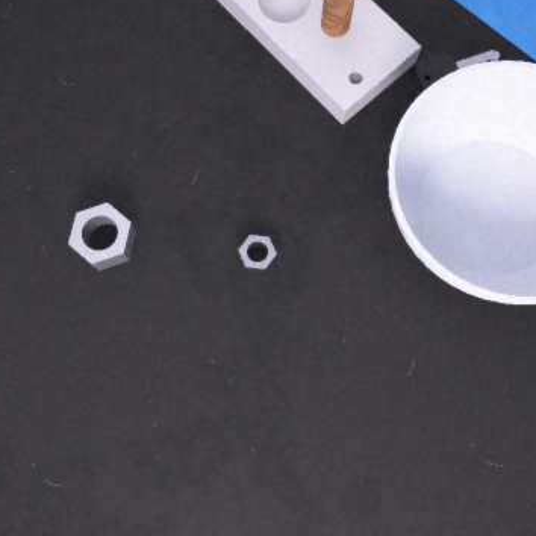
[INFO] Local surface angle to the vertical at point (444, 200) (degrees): 90°
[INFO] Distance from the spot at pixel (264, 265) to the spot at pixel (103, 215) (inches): 4 inches
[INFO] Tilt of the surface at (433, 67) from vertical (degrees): 89°
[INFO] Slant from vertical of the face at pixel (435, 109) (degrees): 21°
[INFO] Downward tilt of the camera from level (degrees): 76°
